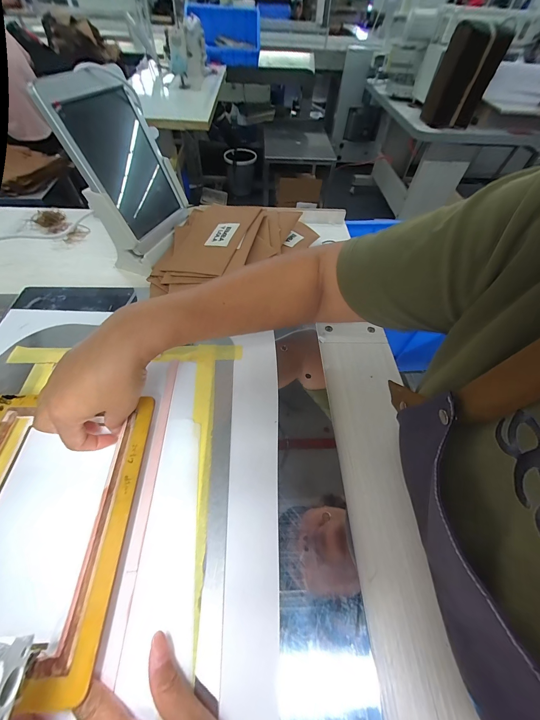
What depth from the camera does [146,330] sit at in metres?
0.23

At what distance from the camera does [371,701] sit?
0.20 m

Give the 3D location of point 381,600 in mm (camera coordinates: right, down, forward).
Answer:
(100, 214, 240)

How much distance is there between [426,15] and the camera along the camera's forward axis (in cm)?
158.6

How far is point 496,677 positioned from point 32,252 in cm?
79.0

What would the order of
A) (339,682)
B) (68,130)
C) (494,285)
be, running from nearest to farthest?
1. (494,285)
2. (339,682)
3. (68,130)

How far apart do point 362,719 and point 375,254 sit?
1.202ft

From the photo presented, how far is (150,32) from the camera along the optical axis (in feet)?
5.78

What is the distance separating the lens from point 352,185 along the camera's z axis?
2.41 metres

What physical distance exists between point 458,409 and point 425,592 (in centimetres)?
17.5

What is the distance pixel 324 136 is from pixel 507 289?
96.11 inches

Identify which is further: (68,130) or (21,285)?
(21,285)

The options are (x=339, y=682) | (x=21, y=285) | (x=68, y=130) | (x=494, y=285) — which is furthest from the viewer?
(x=21, y=285)

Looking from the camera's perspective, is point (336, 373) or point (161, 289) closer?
point (336, 373)

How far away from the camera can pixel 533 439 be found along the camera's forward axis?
0.553 ft

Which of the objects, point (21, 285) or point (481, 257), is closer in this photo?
point (481, 257)

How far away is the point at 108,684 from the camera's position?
197 mm

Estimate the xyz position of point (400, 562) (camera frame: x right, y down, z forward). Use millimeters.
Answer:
(123, 191, 255)

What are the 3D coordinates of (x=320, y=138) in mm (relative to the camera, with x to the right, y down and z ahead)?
(389, -1714, 2089)

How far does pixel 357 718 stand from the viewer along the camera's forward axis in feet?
0.65

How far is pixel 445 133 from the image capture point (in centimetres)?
140.5

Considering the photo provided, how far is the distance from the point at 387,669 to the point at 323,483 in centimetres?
39.6

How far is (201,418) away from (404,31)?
8.482 ft
